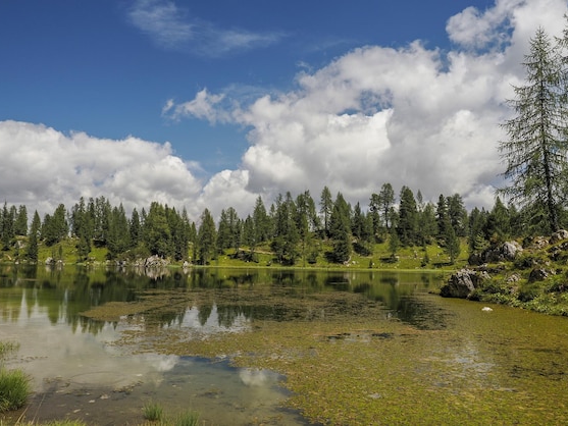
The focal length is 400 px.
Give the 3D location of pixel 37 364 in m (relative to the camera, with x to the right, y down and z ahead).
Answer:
(-11.36, 6.99, 18.75)

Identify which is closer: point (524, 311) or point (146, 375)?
point (146, 375)

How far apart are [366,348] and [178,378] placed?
10.3 metres

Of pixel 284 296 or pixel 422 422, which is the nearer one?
pixel 422 422

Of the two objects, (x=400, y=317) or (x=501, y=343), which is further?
(x=400, y=317)

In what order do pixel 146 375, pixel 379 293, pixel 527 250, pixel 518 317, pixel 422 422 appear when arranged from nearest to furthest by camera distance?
pixel 422 422
pixel 146 375
pixel 518 317
pixel 527 250
pixel 379 293

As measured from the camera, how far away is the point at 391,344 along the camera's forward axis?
2242 cm

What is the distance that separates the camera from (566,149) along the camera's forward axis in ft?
152

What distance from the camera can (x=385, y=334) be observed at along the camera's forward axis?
25624 millimetres

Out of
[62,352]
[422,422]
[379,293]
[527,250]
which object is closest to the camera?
[422,422]

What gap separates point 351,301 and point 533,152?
28519mm

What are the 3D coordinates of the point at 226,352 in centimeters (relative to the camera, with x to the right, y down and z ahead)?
(-302, 740, 2132)

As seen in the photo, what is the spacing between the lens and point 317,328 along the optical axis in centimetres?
2816

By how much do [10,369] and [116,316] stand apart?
1607cm

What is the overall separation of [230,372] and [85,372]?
6.23m

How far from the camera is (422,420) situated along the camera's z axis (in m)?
11.8

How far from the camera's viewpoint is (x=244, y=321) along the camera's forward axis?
31480 mm

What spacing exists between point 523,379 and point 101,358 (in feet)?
62.2

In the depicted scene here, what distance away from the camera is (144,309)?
38.4 metres

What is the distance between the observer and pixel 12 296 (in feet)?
161

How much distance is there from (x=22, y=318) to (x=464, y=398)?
32.7 meters

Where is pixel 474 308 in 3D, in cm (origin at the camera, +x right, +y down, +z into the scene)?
(1881, 940, 3879)

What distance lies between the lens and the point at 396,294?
56510mm
